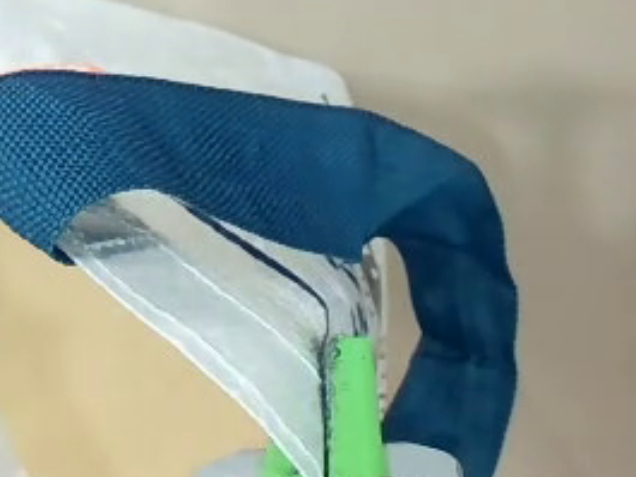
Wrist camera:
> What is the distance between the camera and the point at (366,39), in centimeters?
Roughly 37 centimeters.
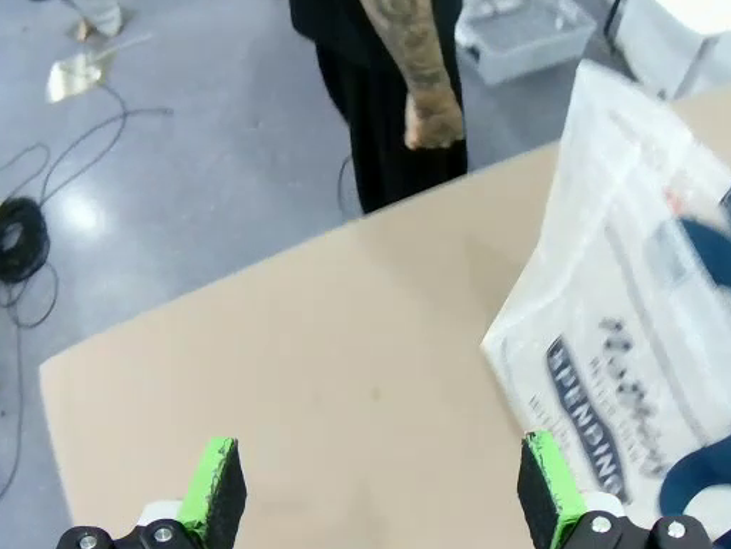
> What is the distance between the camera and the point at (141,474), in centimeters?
Roughly 49 centimeters.
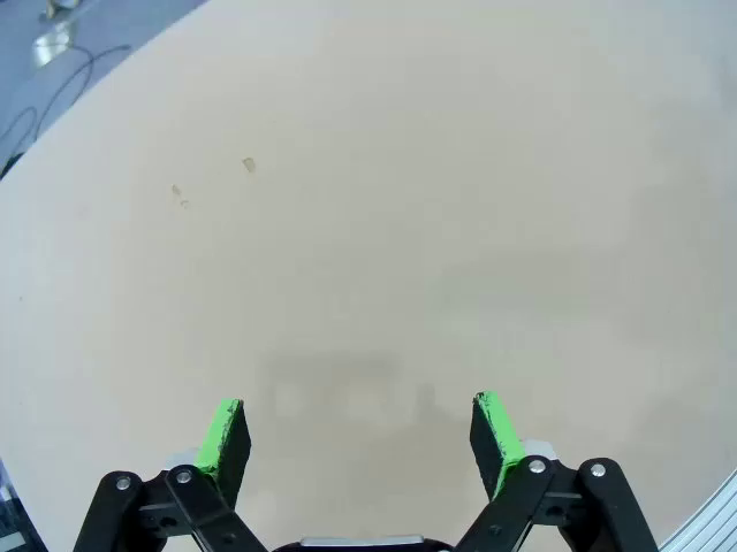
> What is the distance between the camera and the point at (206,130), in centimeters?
Roughly 28 centimeters.
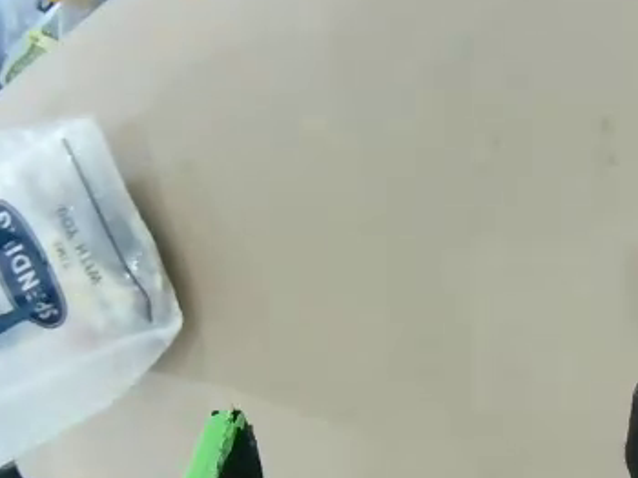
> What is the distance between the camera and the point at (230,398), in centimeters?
Roughly 59 centimeters.
